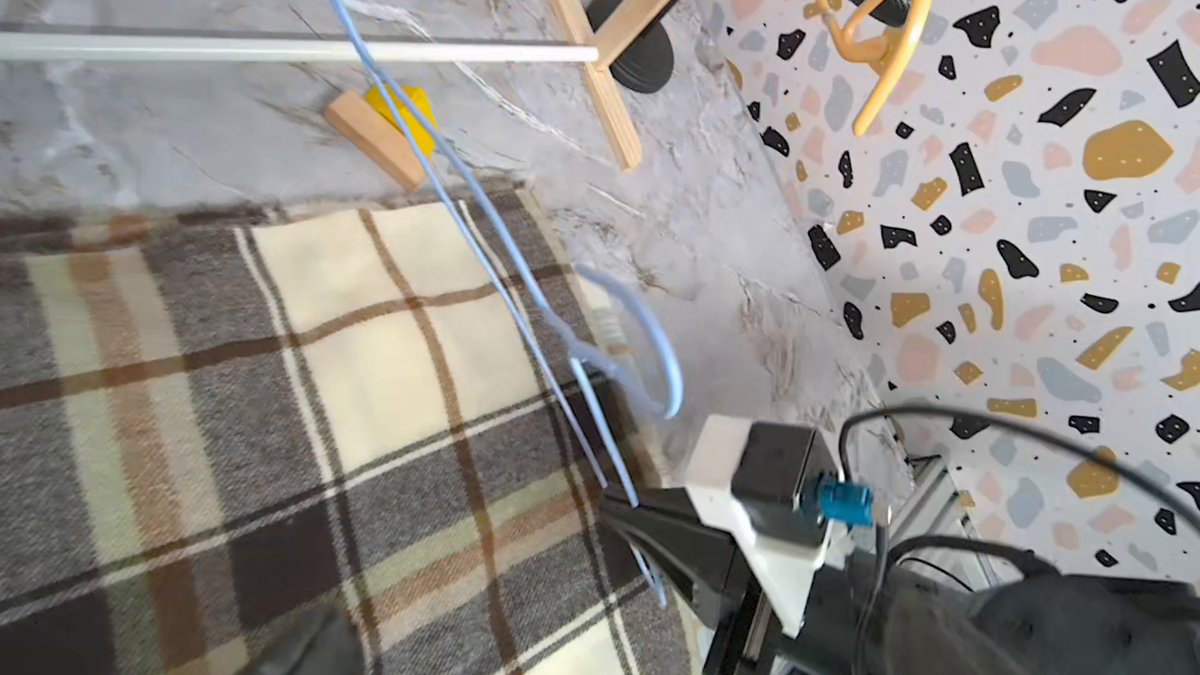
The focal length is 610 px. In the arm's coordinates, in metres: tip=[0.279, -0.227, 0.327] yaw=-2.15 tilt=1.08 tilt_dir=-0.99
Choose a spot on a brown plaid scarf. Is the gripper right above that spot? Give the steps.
Brown plaid scarf: pixel (101, 453)
Going straight down, the gripper lands at: (272, 625)
Error right in the picture ≈ -0.089 m
Error up in the picture ≈ 0.063 m
Picture right, in the arm's axes = (cos(yaw), sin(yaw)) = (cos(-2.15), sin(-2.15)) = (-0.547, -0.837)
Picture up, in the arm's axes = (-sin(yaw), cos(yaw)) = (0.837, -0.547)
Move = error right · picture right + error up · picture up = -0.089 · (-0.547, -0.837) + 0.063 · (0.837, -0.547) = (0.101, 0.040) m
Target = tip + move = (0.279, -0.227) + (0.101, 0.040) = (0.380, -0.187) m
Length of the move = √(0.101² + 0.040²) = 0.109 m
Lined up (within 0.02 m)? 0.109 ≥ 0.02, so no
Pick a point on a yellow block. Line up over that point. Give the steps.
Yellow block: pixel (414, 91)
Going straight down, the gripper lands at: (272, 625)
Error right in the picture ≈ 0.015 m
Error up in the picture ≈ 0.336 m
Picture right, in the arm's axes = (cos(yaw), sin(yaw)) = (cos(-2.15), sin(-2.15)) = (-0.547, -0.837)
Picture up, in the arm's axes = (-sin(yaw), cos(yaw)) = (0.837, -0.547)
Move = error right · picture right + error up · picture up = 0.015 · (-0.547, -0.837) + 0.336 · (0.837, -0.547) = (0.273, -0.196) m
Target = tip + move = (0.279, -0.227) + (0.273, -0.196) = (0.552, -0.423) m
Length of the move = √(0.273² + (-0.196)²) = 0.336 m
Lined up before the move (within 0.02 m)? 0.336 ≥ 0.02, so no
